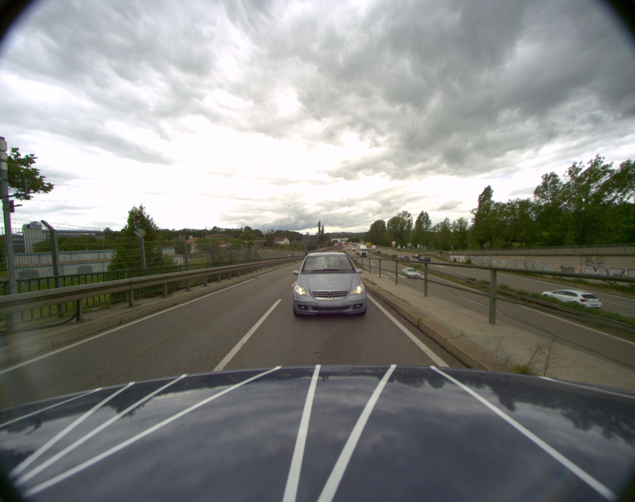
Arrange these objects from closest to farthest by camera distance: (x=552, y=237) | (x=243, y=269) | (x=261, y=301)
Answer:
(x=261, y=301), (x=243, y=269), (x=552, y=237)

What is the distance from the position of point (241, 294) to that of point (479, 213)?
6736 cm

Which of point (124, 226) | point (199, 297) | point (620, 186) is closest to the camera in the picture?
point (199, 297)

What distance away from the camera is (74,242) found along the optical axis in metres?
5.62

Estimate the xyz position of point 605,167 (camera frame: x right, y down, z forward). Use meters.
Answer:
(49.51, -14.85, 38.48)

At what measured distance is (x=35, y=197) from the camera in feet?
21.9

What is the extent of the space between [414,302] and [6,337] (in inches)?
352

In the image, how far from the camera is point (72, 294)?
4.70m

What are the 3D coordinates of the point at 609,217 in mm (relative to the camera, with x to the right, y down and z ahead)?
(50823, -6244, 38989)

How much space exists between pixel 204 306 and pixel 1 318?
4.05 meters

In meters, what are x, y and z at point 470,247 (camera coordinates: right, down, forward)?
(50.68, -2.04, 74.47)

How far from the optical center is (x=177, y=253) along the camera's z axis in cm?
966

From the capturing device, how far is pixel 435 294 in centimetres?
2541

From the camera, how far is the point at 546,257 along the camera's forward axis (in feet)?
112

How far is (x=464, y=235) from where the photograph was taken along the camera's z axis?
7886cm

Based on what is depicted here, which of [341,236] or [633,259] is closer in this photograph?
[633,259]

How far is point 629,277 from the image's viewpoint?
24.9m

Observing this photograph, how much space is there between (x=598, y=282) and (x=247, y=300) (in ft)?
139

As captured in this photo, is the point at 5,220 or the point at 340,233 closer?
the point at 5,220

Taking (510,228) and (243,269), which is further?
(510,228)

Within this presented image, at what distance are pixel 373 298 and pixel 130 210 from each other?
11973 mm

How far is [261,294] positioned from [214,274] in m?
3.15

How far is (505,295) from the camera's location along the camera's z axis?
24101 mm
